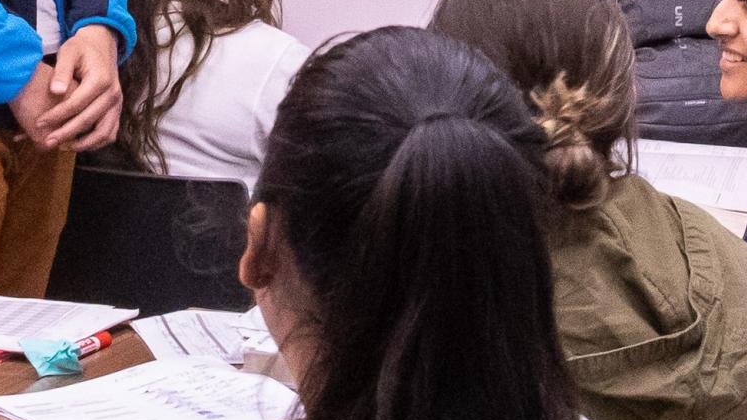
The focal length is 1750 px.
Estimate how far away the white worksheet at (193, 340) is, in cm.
214.6
